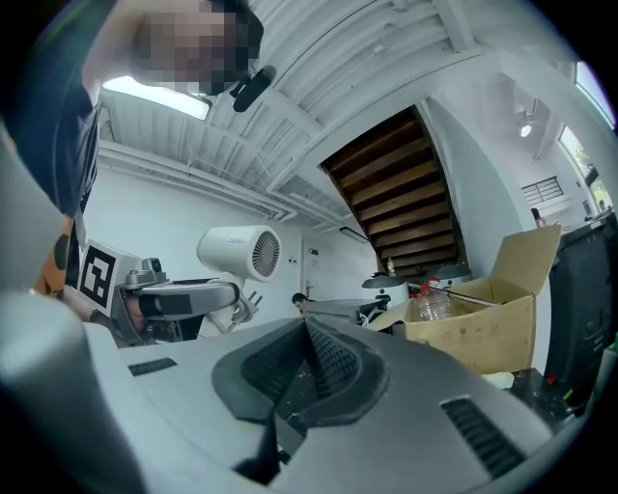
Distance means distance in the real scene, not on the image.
The estimated distance from the spot at pixel column 354, row 191 to the spot at pixel column 305, row 284 is 1.85 meters.
Relative to the camera, the spot at pixel column 322, row 255 sits at a depth of 3.20 meters.
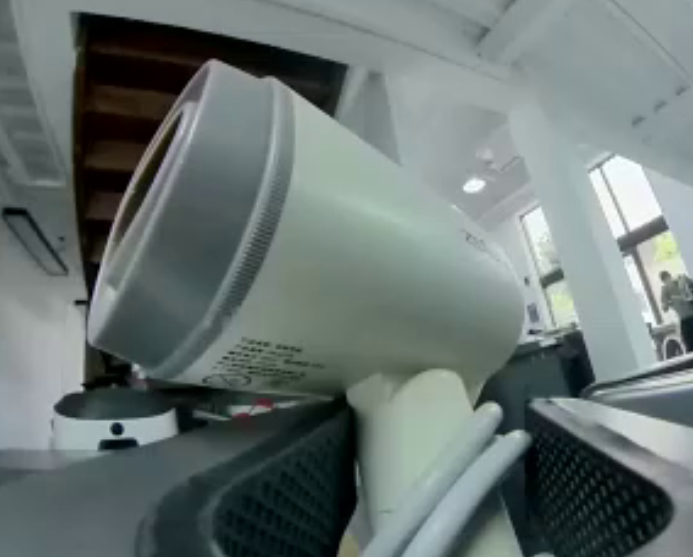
The estimated distance from the spot at pixel column 667, row 67 to the spot at pixel column 552, row 274 is 5.62 meters.
Relative to the camera, the spot at pixel column 552, row 274 sits at a depth of 6.73 meters.
